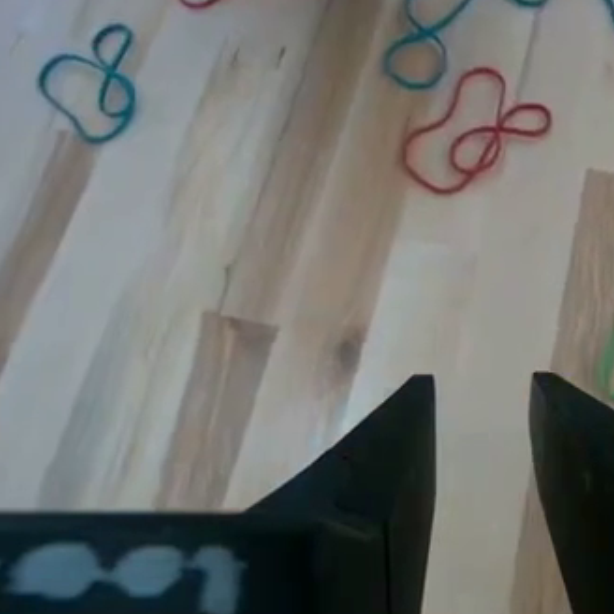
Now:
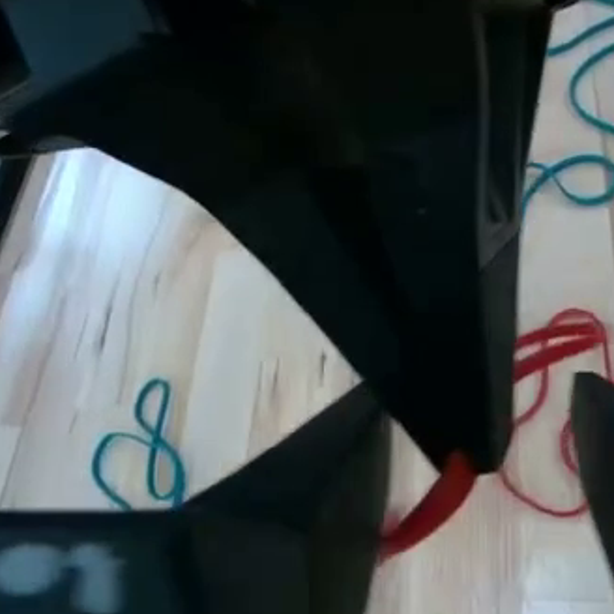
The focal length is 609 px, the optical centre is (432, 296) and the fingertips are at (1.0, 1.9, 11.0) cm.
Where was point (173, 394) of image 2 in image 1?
[135, 41]
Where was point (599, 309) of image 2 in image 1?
[506, 74]
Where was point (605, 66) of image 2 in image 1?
out of view
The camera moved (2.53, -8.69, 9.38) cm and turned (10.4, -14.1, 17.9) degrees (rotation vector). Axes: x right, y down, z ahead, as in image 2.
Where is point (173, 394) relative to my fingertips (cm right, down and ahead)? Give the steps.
In image 1: (135, 41)
Lens distortion: small
With the camera's turn undone = (135, 41) rotated by (-10.4, 14.1, -17.9) degrees = (272, 245)
Disparity in y = 245 - 394 = -149 px
Pixels from centre = 245 - 296 = -51 px
Depth = (focal length × move down - pixels from centre × move ahead) / disparity = (609 × (-8.69) - (-51) × 9.38) / (-149) = (-5292.21 - (-478.38)) / (-149) = -4813.83 / (-149) = 32.3 cm
Right of the camera ≈ -13.9 cm
Down from the camera ≈ 5.2 cm
Offset = (right, down, depth) - fingertips = (-13.9, 5.2, 32.3) - (1.0, 1.9, 11.0) = (-14.9, 3.3, 21.3) cm
Is that point where the fingertips would close? no
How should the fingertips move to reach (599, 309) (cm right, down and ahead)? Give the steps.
In image 1: (506, 74)
Lens distortion: small
With the camera's turn undone = (506, 74) rotated by (-10.4, 14.1, -17.9) degrees = (599, 149)
Disparity in y = 149 - 309 = -160 px
Pixels from centre = 149 - 296 = -147 px
Depth = (focal length × move down - pixels from centre × move ahead) / disparity = (609 × (-8.69) - (-147) × 9.38) / (-160) = (-5292.21 - (-1378.86)) / (-160) = -3913.35 / (-160) = 24.5 cm
Right of the camera = (x - centre x) × depth / focal length = (599 - 432) × 24.5 / 609 = 6.7 cm
Down from the camera = (y - centre y) × depth / focal length = (309 - 296) × 24.5 / 609 = 0.5 cm
Offset = (right, down, depth) - fingertips = (6.7, 0.5, 24.5) - (1.0, 1.9, 11.0) = (5.7, -1.4, 13.5) cm
Is that point where the fingertips would close? no
